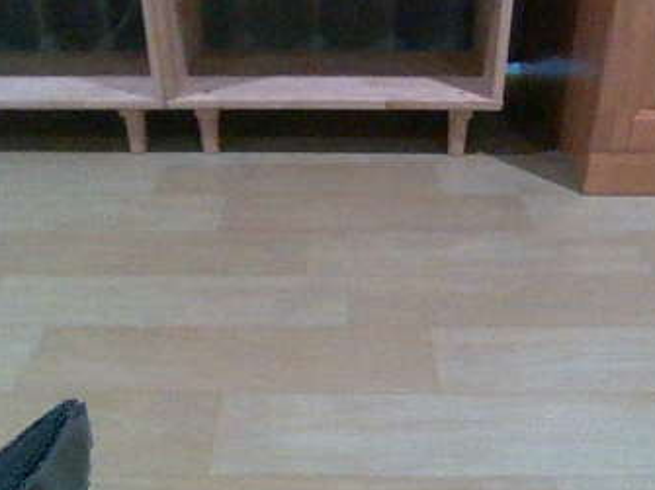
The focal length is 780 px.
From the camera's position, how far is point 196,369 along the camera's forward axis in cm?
91.7

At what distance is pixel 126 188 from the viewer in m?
1.31

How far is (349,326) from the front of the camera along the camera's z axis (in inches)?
38.92

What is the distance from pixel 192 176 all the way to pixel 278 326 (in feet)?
1.48

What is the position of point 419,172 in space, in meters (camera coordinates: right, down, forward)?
(0.160, -0.125, 1.354)

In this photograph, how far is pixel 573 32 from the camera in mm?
1302

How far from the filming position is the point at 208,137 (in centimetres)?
141.8

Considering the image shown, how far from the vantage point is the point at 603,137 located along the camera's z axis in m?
1.25

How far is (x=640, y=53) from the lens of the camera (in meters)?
1.18

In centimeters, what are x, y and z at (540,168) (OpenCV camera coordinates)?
(37.6, -13.4, 136.8)

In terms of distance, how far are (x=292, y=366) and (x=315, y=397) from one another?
61 mm

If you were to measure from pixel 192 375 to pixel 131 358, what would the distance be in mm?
84

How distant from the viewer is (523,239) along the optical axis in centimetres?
116.3

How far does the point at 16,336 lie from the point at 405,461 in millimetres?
511

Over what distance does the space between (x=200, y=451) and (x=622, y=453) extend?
0.44 metres

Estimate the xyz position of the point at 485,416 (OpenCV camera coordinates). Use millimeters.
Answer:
(174, 190, 852)

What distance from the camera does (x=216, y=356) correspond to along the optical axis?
94.1 cm
